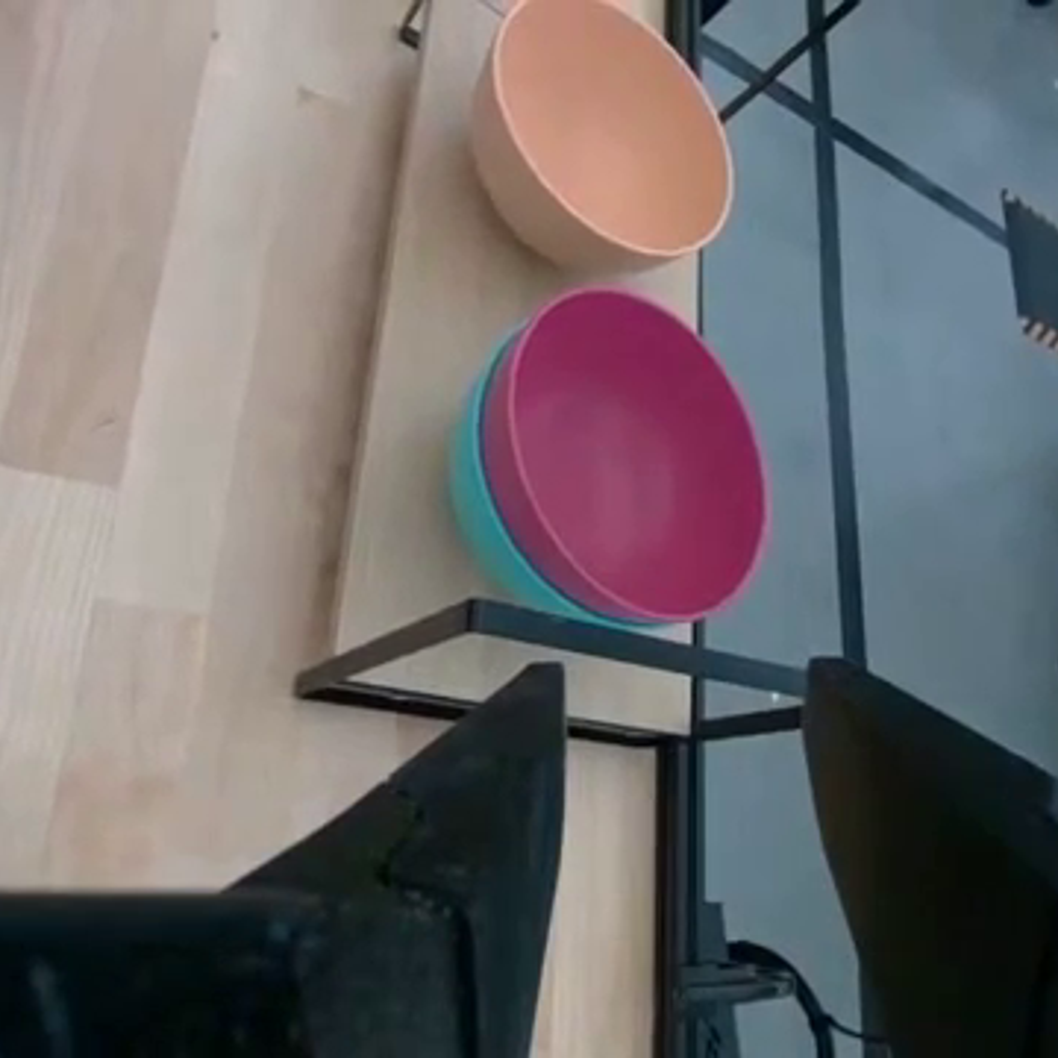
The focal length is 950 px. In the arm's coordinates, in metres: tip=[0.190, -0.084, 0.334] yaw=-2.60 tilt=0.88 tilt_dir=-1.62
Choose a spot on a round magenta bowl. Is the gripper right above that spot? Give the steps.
Round magenta bowl: pixel (627, 480)
Spot straight below the gripper: (136, 812)
Gap right in the picture ≈ 0.182 m
Gap up in the picture ≈ 0.155 m
Picture right, in the arm's axes = (cos(yaw), sin(yaw)) = (cos(-2.60), sin(-2.60)) = (-0.857, -0.516)
Picture up, in the arm's axes = (-sin(yaw), cos(yaw)) = (0.516, -0.857)
Move = gap right × picture right + gap up × picture up = 0.182 × (-0.857, -0.516) + 0.155 × (0.516, -0.857) = (-0.076, -0.227) m
Target = tip + move = (0.190, -0.084) + (-0.076, -0.227) = (0.114, -0.311) m
Distance to move = √((-0.076)² + (-0.227)²) = 0.239 m
Lined up (within 0.02 m)? 0.239 ≥ 0.02, so no
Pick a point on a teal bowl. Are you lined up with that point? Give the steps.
Teal bowl: pixel (509, 571)
Spot straight below the gripper: (136, 812)
Gap right in the picture ≈ 0.114 m
Gap up in the picture ≈ 0.096 m
Picture right, in the arm's axes = (cos(yaw), sin(yaw)) = (cos(-2.60), sin(-2.60)) = (-0.857, -0.516)
Picture up, in the arm's axes = (-sin(yaw), cos(yaw)) = (0.516, -0.857)
Move = gap right × picture right + gap up × picture up = 0.114 × (-0.857, -0.516) + 0.096 × (0.516, -0.857) = (-0.048, -0.141) m
Target = tip + move = (0.190, -0.084) + (-0.048, -0.141) = (0.142, -0.225) m
Distance to move = √((-0.048)² + (-0.141)²) = 0.149 m
Lined up (within 0.02 m)? 0.149 ≥ 0.02, so no
